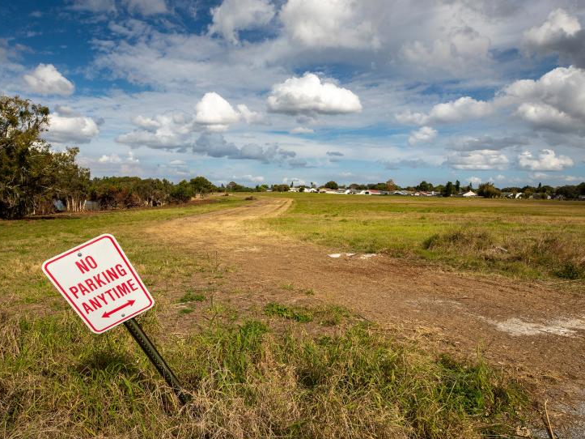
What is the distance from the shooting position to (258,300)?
26.6ft

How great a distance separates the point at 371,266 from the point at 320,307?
5.38 metres

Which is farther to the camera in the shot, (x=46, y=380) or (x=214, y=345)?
(x=214, y=345)

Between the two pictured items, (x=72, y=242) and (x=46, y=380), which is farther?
(x=72, y=242)

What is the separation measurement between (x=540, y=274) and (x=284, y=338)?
9.31 metres

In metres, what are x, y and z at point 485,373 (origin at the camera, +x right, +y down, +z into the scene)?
(2.27, 1.83, 4.33)

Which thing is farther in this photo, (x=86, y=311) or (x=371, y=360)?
(x=371, y=360)

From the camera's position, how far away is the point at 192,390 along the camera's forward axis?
3614 millimetres

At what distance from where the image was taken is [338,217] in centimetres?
3742

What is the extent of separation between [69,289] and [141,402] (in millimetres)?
1379

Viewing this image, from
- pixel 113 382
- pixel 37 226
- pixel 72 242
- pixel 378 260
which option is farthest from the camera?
pixel 37 226

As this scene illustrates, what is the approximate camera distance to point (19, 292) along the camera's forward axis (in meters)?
8.22

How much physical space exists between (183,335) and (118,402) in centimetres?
203

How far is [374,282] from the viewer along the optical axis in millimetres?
10178

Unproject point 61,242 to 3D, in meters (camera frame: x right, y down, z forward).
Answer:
(-11.66, 1.19, 17.62)

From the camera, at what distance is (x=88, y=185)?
48.6 metres

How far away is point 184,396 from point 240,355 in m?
0.91

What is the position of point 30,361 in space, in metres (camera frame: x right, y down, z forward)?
(-2.95, 1.60, 3.86)

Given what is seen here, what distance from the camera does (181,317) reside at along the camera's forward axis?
22.2 feet

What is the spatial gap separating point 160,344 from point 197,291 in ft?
12.6

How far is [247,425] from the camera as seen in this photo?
2.89m

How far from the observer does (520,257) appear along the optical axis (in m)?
12.5

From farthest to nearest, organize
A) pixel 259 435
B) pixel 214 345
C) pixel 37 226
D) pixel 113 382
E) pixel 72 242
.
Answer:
pixel 37 226, pixel 72 242, pixel 214 345, pixel 113 382, pixel 259 435
